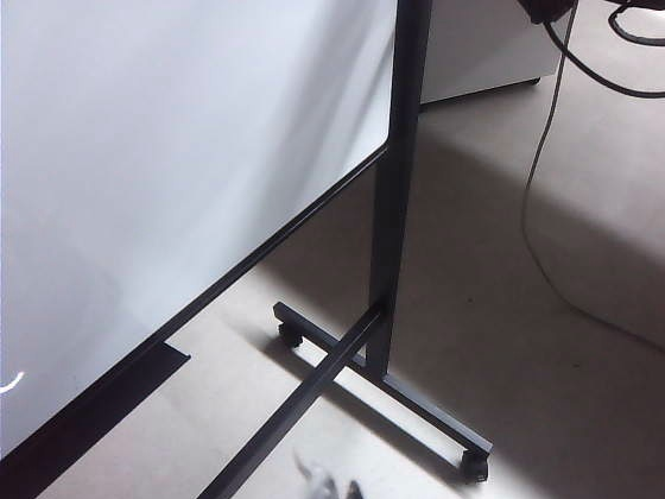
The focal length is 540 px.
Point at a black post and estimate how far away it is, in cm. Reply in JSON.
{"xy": [416, 50], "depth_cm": 51.1}
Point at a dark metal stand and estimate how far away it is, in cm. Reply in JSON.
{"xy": [373, 329], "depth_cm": 87.4}
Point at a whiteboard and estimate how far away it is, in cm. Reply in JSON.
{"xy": [172, 127], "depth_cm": 33.2}
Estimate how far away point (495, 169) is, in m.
1.608
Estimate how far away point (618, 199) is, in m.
1.549
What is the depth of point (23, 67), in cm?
24.4
